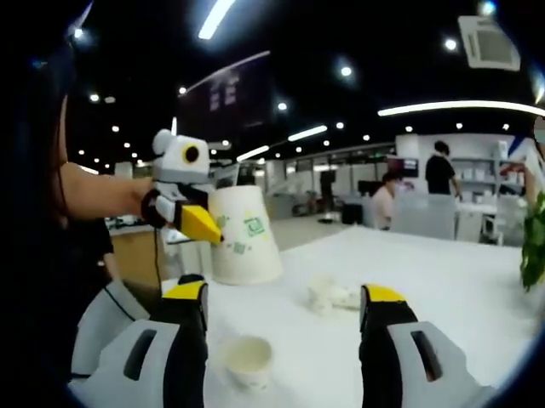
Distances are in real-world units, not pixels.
For the log: distance between the point at x=130, y=246 and the point at x=301, y=184? No need to be exact.
Answer: They're about 15 ft apart.
What distance is the point at x=271, y=55 from the camera at? No need to be exact.
Answer: The point at x=271, y=55 sits about 2 ft away.
Check if the point at x=395, y=310 is closer to camera than the point at x=323, y=121. Yes or no?
Answer: yes
Find the distance between the point at x=130, y=246 and the camera. No need to be exact.
Answer: Around 4 ft.
